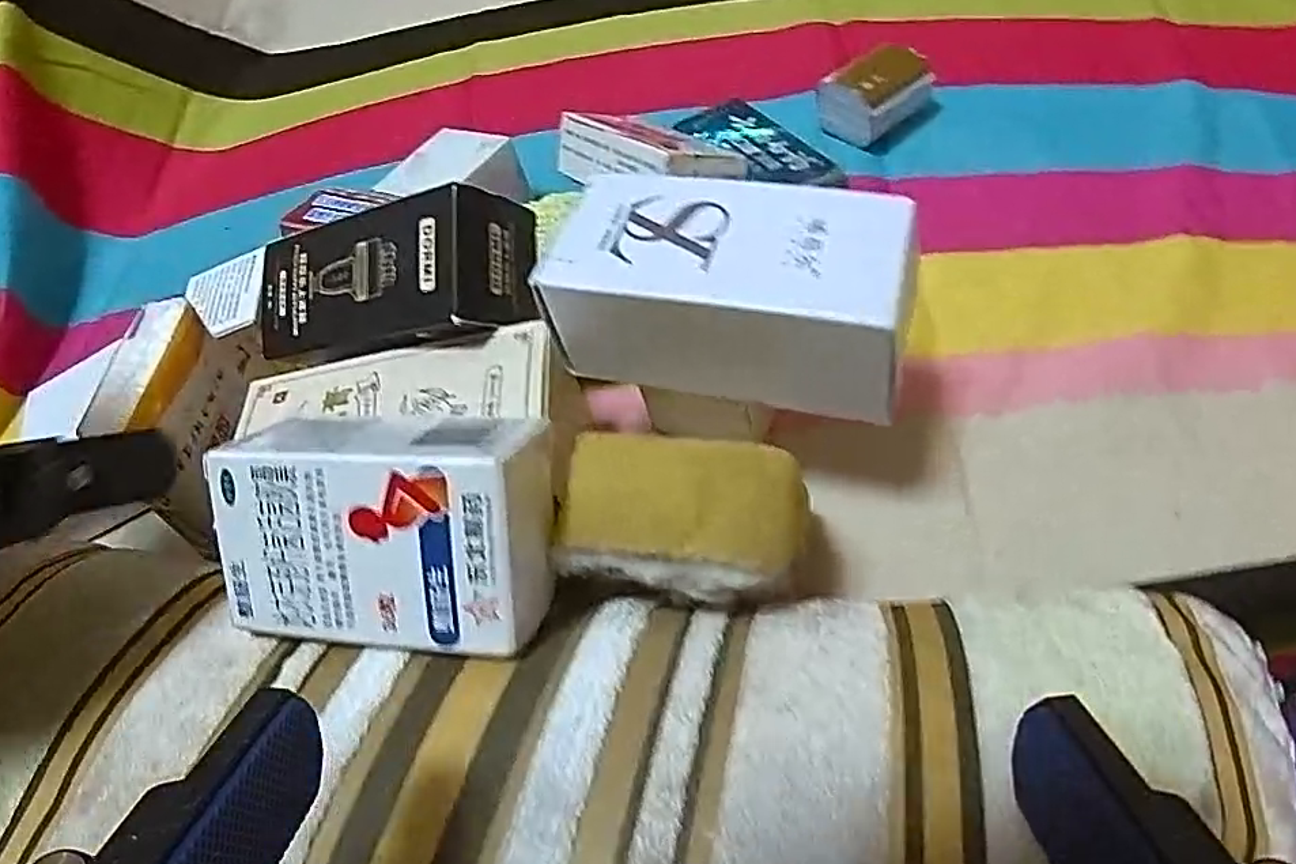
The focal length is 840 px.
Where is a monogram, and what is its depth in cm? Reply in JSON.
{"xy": [684, 234], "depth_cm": 18.5}
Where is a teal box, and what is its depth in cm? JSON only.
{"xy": [758, 144], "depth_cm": 27.4}
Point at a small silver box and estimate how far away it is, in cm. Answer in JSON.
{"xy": [876, 93], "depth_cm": 28.4}
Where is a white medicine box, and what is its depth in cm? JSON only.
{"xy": [386, 539], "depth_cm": 15.1}
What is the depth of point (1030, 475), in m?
0.218
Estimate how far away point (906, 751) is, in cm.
12.9
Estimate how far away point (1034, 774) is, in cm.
9.9
